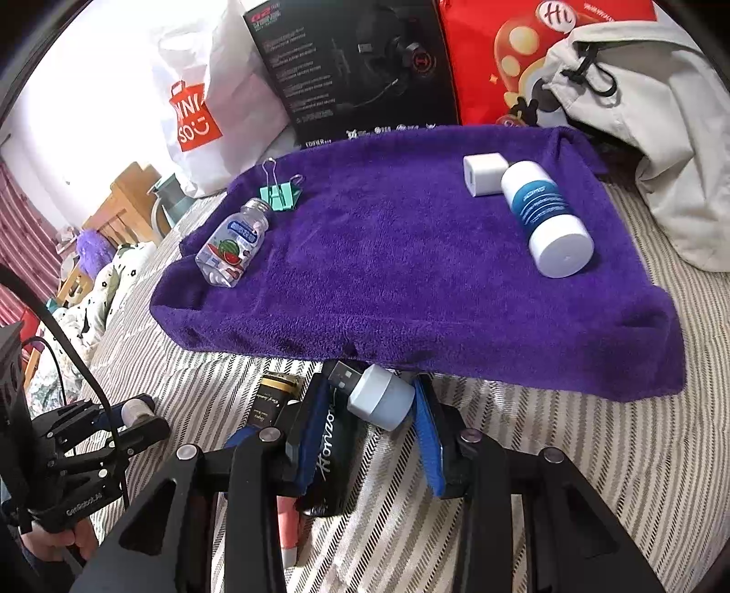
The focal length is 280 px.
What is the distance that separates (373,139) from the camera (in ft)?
0.761

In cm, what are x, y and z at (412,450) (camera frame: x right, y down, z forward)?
(1.8, 6.3, 11.4)

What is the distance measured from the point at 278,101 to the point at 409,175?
0.222m

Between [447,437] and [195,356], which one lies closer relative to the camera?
[447,437]

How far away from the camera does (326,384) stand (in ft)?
0.388

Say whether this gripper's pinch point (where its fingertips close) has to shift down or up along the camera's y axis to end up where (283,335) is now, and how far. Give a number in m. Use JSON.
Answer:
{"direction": "up", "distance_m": 0.025}

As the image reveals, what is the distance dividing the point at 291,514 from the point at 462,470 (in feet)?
0.285

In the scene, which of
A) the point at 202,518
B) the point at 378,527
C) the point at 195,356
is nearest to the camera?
the point at 202,518

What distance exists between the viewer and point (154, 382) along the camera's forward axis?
186 millimetres

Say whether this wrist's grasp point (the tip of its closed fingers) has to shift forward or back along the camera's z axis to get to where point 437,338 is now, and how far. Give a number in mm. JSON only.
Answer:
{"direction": "back", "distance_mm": 25}

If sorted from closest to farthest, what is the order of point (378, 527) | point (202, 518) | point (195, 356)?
point (202, 518) < point (378, 527) < point (195, 356)

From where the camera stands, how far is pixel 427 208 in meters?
0.197

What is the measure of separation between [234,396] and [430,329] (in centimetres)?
12.9

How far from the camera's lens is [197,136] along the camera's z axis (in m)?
0.260

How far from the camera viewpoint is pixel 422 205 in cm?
20.0

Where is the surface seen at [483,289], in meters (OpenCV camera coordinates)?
(0.062, -0.011, 0.146)

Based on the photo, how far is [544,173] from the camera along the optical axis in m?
0.138

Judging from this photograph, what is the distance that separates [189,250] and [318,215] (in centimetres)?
12.4

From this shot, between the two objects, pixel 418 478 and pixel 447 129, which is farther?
pixel 447 129

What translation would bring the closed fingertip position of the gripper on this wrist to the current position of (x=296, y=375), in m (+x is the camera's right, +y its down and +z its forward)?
(-0.044, 0.001, 0.024)

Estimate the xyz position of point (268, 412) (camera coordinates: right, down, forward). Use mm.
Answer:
(-54, 54, 134)

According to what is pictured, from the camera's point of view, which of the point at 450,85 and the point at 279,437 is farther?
the point at 450,85

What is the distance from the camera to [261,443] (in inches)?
2.71

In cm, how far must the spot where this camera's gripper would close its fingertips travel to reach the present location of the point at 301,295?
8.4

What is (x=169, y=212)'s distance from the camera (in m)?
0.427

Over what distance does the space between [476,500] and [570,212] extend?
14.3cm

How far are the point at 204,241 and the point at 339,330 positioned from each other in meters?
0.191
